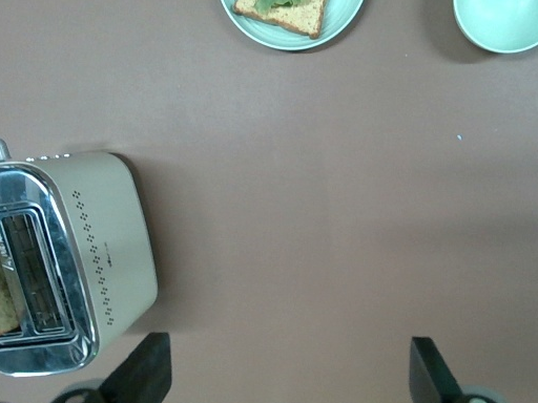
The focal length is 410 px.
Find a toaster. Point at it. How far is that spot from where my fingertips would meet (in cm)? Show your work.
Where the fingertips would meet: pixel (290, 358), depth ≈ 16.4 cm
Toaster: pixel (62, 216), depth ≈ 44.1 cm
Ahead = object depth - fingertip depth = 44.1 - 16.4 = 27.7 cm
Right of the fingertips ≈ -26.7 cm
Down from the fingertips ≈ -4.9 cm
Total distance = √(ahead² + right² + down²) = √(27.7² + (-26.7)² + (-4.9)²) = 38.8 cm
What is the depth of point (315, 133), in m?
0.57
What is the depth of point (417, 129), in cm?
55.8
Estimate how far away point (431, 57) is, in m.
0.54
